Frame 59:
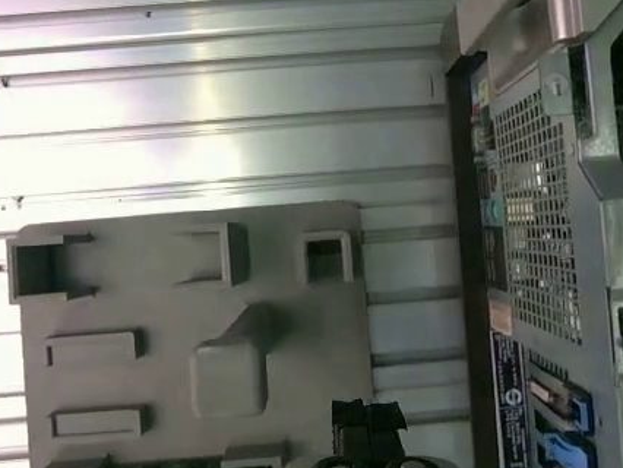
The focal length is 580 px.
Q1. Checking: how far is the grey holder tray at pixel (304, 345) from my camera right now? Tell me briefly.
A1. It's 36.9 cm away.

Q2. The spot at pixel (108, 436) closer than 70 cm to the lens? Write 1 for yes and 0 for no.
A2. 1

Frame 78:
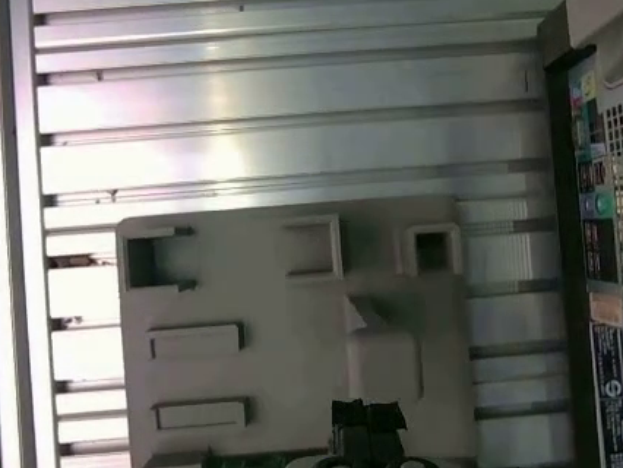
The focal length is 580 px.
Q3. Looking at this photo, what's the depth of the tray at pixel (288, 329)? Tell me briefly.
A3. About 36.7 cm from the camera.

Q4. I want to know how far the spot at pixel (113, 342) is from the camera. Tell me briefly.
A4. Roughly 37.7 cm from the viewpoint.

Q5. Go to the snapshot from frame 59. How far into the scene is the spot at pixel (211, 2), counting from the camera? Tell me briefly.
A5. I'd estimate 37.3 cm.

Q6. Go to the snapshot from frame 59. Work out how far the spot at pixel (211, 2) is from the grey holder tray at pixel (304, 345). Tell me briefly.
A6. ~23.0 cm

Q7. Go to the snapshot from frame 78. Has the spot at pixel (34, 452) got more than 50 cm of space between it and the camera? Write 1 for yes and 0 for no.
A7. 0

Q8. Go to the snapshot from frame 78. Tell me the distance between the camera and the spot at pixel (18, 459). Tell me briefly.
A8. I'd say 37.7 cm.

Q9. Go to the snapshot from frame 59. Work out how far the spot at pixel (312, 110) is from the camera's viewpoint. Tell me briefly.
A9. That's 37.3 cm.

